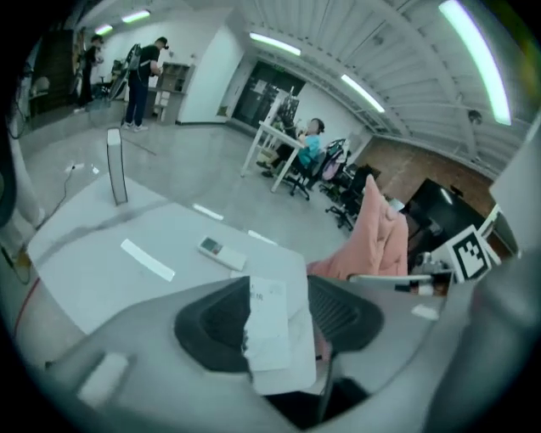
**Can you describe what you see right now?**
I see a fisheye view of a large workspace with a light-coloured table in front of me, a white remote-like device on it, pink fabric nearby, and a few people in the background.

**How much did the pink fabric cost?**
I can't tell its price from the image.

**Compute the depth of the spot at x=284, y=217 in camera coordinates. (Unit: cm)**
158 centimeters

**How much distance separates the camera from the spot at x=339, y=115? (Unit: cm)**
322 centimeters

